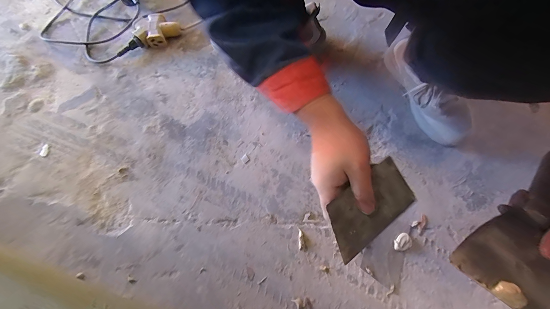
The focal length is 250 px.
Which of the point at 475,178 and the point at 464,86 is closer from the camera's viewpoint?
the point at 464,86

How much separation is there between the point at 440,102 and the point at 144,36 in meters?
0.732

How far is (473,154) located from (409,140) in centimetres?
14.1

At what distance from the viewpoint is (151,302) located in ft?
1.527

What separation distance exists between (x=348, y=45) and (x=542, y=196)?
1.760 feet

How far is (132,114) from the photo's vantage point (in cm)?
62.1

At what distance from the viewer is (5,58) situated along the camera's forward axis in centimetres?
69.1

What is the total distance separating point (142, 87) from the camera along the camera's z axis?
651 mm

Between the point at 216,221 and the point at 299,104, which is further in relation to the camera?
the point at 216,221

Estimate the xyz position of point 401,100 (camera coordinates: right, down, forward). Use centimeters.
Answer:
(30.5, -13.2, 61.6)

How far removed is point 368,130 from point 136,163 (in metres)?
0.535

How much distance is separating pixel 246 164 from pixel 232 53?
0.301 meters

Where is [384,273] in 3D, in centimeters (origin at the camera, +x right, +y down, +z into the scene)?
(20.8, 22.7, 48.6)

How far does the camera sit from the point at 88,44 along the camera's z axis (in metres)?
0.696

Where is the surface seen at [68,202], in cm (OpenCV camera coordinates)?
(-43.9, 10.2, 54.2)

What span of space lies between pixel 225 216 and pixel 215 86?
1.080 ft

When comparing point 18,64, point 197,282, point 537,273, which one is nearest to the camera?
point 537,273

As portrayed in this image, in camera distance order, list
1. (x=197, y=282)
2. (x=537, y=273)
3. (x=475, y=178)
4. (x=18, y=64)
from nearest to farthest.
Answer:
(x=537, y=273) < (x=197, y=282) < (x=475, y=178) < (x=18, y=64)

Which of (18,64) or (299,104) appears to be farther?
(18,64)

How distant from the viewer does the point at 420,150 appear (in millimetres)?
572

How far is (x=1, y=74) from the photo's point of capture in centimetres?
67.1

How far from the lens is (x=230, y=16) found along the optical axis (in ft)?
0.969

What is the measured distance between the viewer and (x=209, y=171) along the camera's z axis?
56.6cm
